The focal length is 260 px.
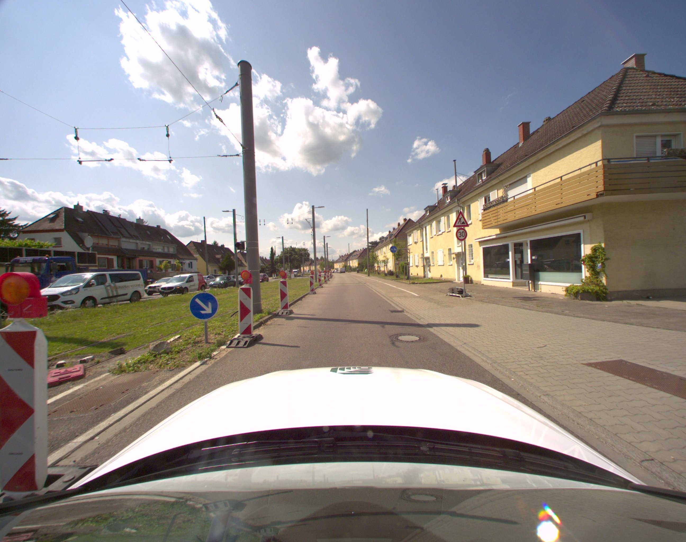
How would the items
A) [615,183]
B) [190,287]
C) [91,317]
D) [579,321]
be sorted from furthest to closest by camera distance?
[190,287] > [91,317] > [615,183] > [579,321]

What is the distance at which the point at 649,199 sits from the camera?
9.16 m

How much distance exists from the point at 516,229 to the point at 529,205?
2156 millimetres

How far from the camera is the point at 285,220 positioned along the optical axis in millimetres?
28406

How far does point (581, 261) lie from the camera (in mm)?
9885

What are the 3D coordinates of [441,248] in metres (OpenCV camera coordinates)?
(8.82, -1.98, 24.28)

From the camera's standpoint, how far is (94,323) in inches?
364

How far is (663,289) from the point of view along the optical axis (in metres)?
9.14

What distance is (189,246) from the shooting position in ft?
195

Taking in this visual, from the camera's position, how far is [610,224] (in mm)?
9139

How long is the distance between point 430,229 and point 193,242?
56730 millimetres

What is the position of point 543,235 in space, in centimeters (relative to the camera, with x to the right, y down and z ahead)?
(901, -153, 1179)

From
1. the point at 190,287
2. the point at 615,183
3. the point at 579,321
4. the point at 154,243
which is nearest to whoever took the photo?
the point at 579,321

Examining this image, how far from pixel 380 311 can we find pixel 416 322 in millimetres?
2145

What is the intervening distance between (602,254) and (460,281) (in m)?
11.1

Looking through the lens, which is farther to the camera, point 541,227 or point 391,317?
point 541,227

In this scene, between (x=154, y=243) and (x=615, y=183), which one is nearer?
(x=615, y=183)

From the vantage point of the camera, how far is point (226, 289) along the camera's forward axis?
25738 mm

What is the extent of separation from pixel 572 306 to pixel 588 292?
4.84 ft

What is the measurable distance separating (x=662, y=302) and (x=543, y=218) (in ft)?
16.6

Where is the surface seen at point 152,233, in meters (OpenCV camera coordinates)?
(-35.41, -6.52, 46.54)

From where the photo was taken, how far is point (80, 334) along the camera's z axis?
746 cm

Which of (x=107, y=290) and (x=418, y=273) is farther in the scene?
(x=418, y=273)
